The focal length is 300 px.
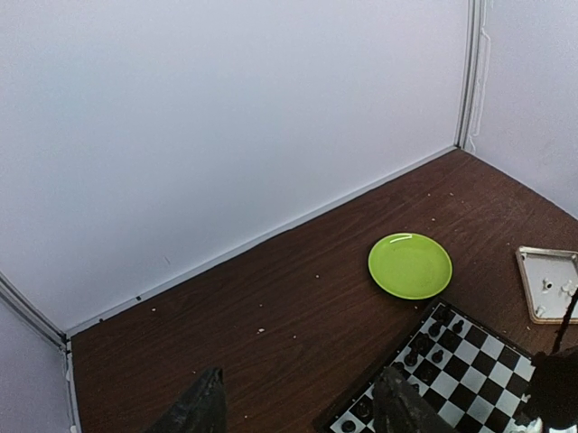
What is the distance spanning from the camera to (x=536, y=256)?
0.48m

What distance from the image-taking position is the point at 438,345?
1.259 feet

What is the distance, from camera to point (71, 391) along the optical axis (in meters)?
0.39

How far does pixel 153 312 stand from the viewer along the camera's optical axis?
505 mm

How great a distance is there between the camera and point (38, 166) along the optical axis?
1.100ft

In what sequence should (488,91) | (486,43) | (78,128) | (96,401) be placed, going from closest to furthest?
(78,128)
(96,401)
(486,43)
(488,91)

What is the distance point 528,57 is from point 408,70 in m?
0.34

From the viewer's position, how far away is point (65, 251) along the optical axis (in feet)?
1.39

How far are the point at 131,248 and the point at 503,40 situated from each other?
39.01 inches

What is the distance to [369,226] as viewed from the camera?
608mm

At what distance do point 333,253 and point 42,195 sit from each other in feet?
1.70

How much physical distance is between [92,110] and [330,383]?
51.4cm

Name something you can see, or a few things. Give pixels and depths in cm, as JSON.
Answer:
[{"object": "green plate", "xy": [409, 265], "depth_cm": 51.2}, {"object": "board", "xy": [470, 361], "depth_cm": 35.6}]

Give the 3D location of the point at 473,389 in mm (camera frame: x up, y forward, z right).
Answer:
(-222, 325, 240)

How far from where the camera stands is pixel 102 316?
0.51 m

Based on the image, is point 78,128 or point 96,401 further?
point 96,401

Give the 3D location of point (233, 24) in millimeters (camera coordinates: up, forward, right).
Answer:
(304, 384, -96)

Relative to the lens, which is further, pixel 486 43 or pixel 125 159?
pixel 486 43
